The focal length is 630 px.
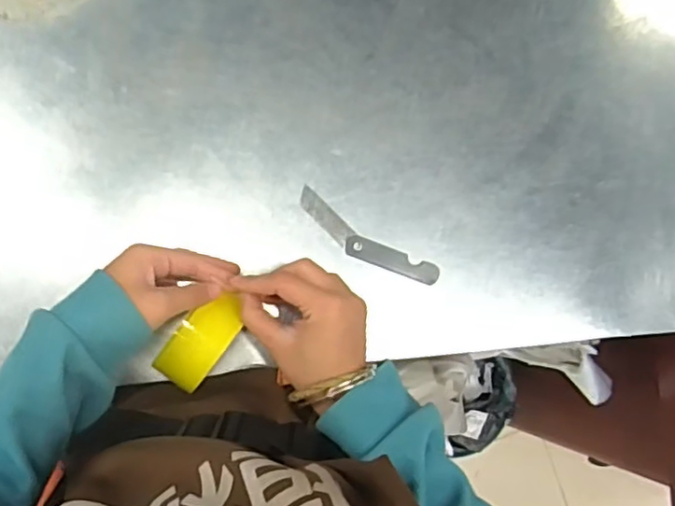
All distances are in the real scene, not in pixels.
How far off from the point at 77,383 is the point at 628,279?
0.50 m

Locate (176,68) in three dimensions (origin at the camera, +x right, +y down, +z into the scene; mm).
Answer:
(-140, -158, 550)

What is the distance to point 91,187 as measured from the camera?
20.58 inches

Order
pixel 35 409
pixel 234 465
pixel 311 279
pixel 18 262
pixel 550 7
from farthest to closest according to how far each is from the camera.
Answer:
pixel 550 7
pixel 18 262
pixel 311 279
pixel 35 409
pixel 234 465

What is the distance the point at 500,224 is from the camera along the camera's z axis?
0.59 metres

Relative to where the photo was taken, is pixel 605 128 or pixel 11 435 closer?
pixel 11 435

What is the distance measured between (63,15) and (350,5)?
248mm

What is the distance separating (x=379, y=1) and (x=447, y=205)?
194 millimetres

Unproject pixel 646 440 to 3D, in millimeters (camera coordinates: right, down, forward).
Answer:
(389, 239, 799)

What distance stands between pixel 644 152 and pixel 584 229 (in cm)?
10.0

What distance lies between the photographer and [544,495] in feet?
4.53

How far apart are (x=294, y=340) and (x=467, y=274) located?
0.21 meters

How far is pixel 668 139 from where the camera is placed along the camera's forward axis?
640 millimetres

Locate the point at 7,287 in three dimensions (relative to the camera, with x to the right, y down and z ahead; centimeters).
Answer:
(-27.4, 2.9, 50.5)

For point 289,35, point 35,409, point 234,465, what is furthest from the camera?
point 289,35

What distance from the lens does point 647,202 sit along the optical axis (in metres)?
0.62

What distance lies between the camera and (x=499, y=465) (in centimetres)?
140.8

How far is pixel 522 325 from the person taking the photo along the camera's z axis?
0.58m

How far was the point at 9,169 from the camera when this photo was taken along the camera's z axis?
1.689 ft

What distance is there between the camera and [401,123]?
1.907 feet

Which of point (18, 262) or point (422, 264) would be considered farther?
point (422, 264)

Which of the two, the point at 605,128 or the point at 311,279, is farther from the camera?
the point at 605,128

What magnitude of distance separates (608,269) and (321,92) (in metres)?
0.31
